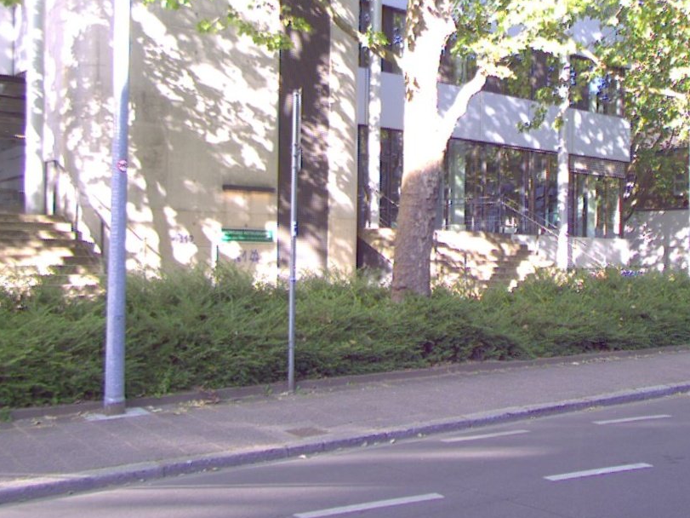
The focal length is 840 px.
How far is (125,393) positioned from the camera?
8326mm

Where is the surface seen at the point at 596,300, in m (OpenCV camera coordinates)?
(4.24, 0.67, 13.91)

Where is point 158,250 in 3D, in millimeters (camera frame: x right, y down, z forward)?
(-3686, -175, 17149)

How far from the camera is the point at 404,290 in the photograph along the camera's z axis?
37.6 ft

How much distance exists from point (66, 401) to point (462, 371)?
15.9ft

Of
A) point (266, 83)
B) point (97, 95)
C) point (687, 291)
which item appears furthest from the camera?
point (266, 83)

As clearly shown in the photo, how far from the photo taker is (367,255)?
21102mm

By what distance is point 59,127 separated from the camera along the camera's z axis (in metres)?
17.3

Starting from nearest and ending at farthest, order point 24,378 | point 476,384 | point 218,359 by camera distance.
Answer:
point 24,378 → point 218,359 → point 476,384

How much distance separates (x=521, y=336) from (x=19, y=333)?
663 centimetres

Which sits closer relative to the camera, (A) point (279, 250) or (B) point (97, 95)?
(B) point (97, 95)

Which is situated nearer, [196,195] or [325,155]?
[196,195]

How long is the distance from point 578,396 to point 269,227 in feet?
33.8

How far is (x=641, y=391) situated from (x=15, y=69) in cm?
1598

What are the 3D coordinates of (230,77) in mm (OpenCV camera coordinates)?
(-2398, -3662, 18036)

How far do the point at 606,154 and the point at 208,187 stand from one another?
20.6 m

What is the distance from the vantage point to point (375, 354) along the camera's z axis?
1031 centimetres

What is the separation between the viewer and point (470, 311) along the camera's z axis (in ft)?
37.1

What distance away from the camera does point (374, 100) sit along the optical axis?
21435mm

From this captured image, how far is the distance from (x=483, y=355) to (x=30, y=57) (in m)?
10.7

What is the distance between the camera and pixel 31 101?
54.7 ft

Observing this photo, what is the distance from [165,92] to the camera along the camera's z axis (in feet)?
56.4

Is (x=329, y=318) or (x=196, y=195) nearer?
(x=329, y=318)
